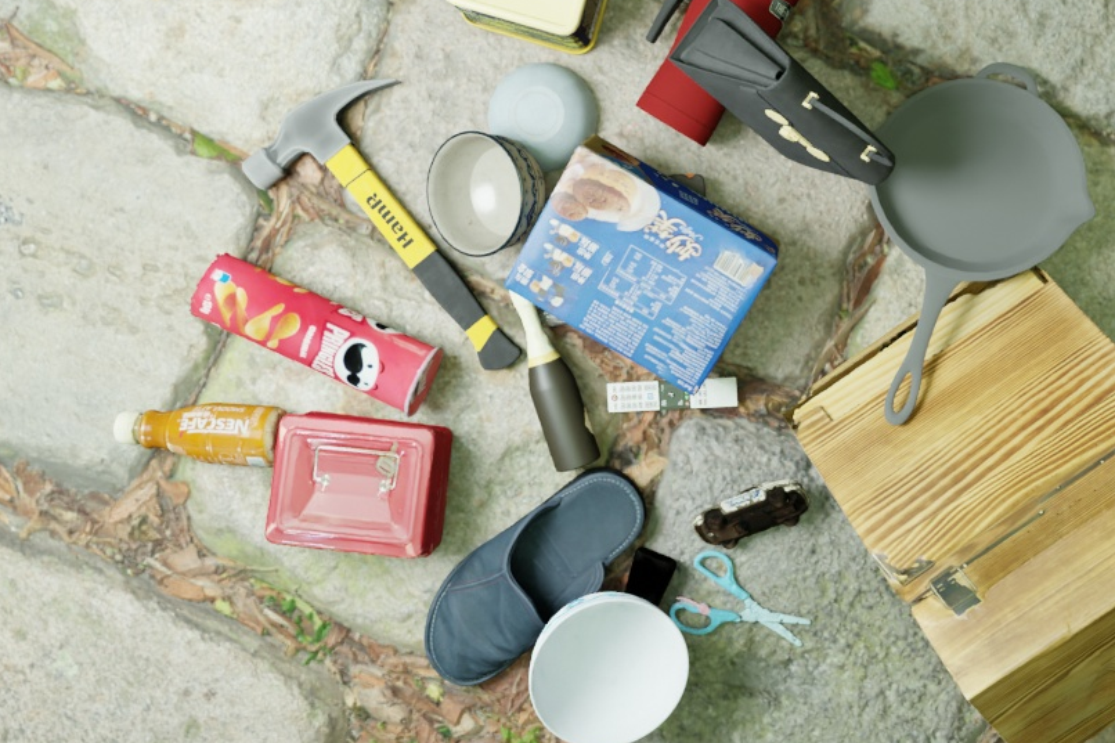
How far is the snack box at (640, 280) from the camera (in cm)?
115.8
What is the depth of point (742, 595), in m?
1.21
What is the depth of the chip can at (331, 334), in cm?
121.3
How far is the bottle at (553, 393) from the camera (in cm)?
120.7
